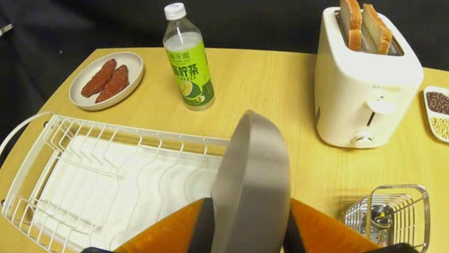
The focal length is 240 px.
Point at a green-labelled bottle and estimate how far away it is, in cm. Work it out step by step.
Position in the image: (189, 58)
Opposite edges: (169, 62), (205, 50)
Size in the image = √((205 − 169)² + (62 − 50)²) = 38 px
Actual size ≈ 5.7 cm
Distance = focal length × actual size / size in the image = 240 × 5.7 / 38 = 36.0 cm
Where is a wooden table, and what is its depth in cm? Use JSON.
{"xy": [286, 80], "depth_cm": 47.9}
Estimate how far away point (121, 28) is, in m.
0.598
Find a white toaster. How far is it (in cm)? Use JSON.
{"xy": [364, 84], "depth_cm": 24.5}
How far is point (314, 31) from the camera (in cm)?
55.9
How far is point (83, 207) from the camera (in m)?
0.274
